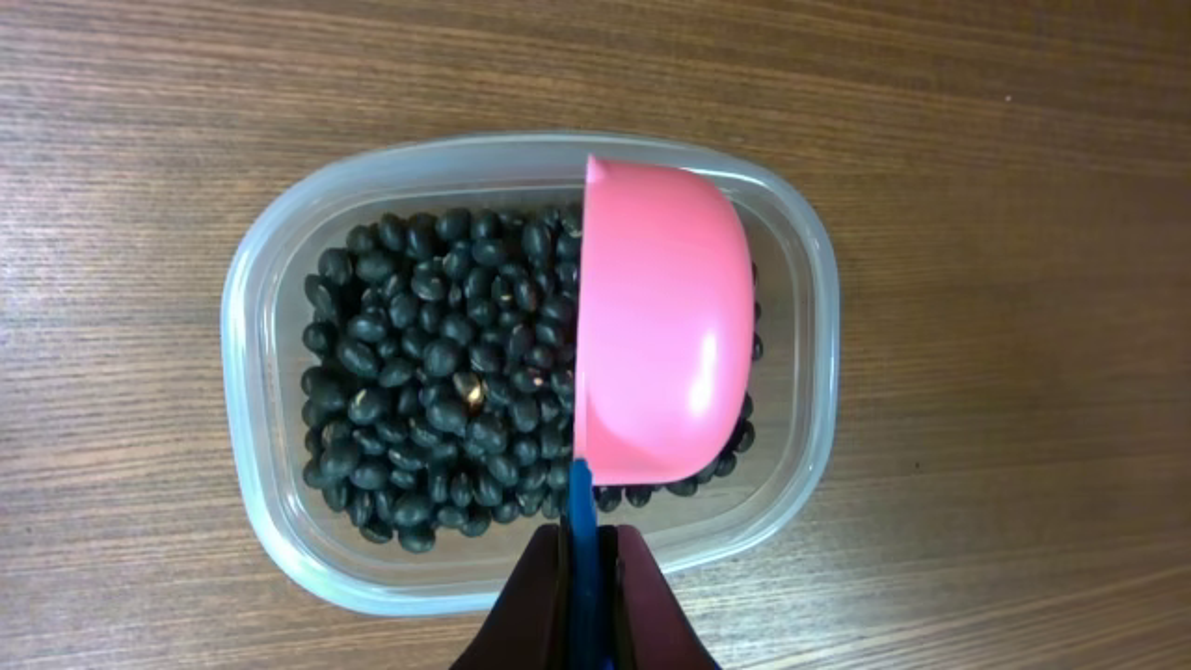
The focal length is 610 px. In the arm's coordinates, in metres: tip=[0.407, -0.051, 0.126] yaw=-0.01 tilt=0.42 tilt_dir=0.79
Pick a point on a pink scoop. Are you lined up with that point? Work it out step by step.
Pink scoop: at (663, 361)
Spot straight below the gripper: (509, 428)
Offset right in the image: about 0.020 m
Offset up in the image: about 0.027 m
Image right, in the arm's axes = (cos(yaw), sin(yaw)) = (cos(-0.01), sin(-0.01)) = (1.000, -0.010)
Image up, in the arm's axes = (-sin(yaw), cos(yaw)) = (0.010, 1.000)
Move = offset right * image right + offset up * image up = 0.020 * (1.000, -0.010) + 0.027 * (0.010, 1.000) = (0.020, 0.027) m
Target = tip + move = (0.407, -0.051) + (0.020, 0.027) = (0.427, -0.024) m
Distance to move = sqrt(0.020^2 + 0.027^2) = 0.034 m
Lined up (within 0.02 m)? 0.034 >= 0.02, so no
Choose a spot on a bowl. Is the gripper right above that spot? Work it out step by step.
Bowl: at (518, 168)
Spot straight below the gripper: (509, 428)
Offset right in the image: about 0.001 m
Offset up in the image: about 0.067 m
Image right, in the arm's axes = (cos(yaw), sin(yaw)) = (cos(-0.01), sin(-0.01)) = (1.000, -0.010)
Image up, in the arm's axes = (-sin(yaw), cos(yaw)) = (0.010, 1.000)
Move = offset right * image right + offset up * image up = 0.001 * (1.000, -0.010) + 0.067 * (0.010, 1.000) = (0.002, 0.067) m
Target = tip + move = (0.407, -0.051) + (0.002, 0.067) = (0.409, 0.016) m
Distance to move = sqrt(0.002^2 + 0.067^2) = 0.067 m
Lined up (within 0.02 m)? 0.067 >= 0.02, so no
